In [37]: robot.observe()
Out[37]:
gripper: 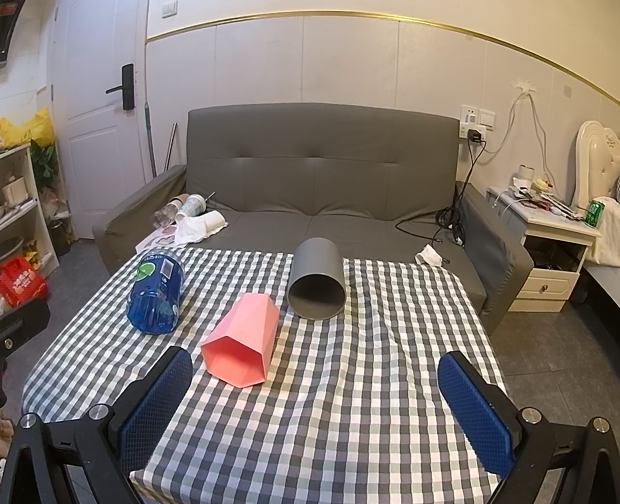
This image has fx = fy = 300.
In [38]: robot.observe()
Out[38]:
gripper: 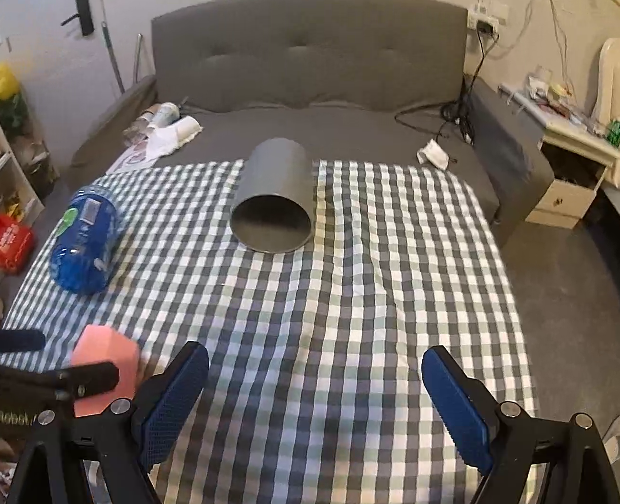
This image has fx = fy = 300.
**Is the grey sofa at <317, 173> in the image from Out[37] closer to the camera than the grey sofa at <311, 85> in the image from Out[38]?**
no

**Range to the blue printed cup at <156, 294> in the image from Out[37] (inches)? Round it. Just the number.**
12

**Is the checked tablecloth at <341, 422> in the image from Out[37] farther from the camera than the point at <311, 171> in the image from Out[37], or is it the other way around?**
point at <311, 171> in the image from Out[37]

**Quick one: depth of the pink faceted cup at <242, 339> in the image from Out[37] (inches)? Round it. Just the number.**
10

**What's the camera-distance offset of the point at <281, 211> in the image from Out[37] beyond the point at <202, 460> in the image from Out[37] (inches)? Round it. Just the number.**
40

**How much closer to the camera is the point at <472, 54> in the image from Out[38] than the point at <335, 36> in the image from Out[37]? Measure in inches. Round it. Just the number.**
8

